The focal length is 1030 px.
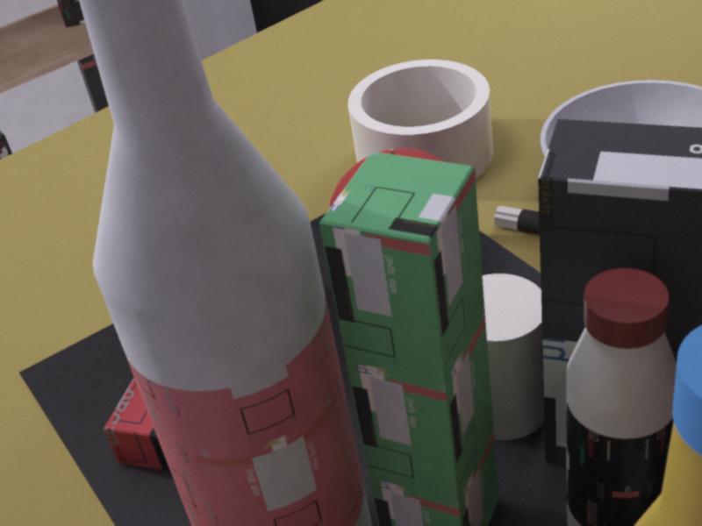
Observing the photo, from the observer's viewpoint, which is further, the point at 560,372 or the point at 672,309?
the point at 560,372

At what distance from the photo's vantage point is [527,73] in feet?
2.542

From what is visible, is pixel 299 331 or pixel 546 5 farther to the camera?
pixel 546 5

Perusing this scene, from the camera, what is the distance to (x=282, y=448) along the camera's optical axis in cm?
37.7

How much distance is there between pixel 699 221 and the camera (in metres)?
0.379

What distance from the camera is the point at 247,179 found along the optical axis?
329 millimetres

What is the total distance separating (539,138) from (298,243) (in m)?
0.398

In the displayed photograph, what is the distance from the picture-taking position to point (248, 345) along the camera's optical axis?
13.49 inches

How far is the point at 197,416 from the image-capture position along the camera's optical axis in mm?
361

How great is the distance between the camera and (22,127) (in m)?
2.301

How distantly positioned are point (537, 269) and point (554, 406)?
0.150m

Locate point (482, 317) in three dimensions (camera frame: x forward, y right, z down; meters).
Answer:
(0.404, 0.051, 0.021)

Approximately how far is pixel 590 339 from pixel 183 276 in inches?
6.22

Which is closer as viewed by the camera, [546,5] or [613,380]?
[613,380]

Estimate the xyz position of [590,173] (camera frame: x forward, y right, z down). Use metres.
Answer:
(0.387, 0.089, -0.034)

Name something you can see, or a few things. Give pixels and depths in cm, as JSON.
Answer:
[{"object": "bottle", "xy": [619, 401], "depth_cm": 38.8}, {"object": "box", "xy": [416, 337], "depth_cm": 36.6}, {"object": "plug", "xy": [518, 219], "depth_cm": 62.5}]

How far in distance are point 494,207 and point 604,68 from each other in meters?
0.182

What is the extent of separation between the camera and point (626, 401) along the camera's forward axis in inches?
15.24
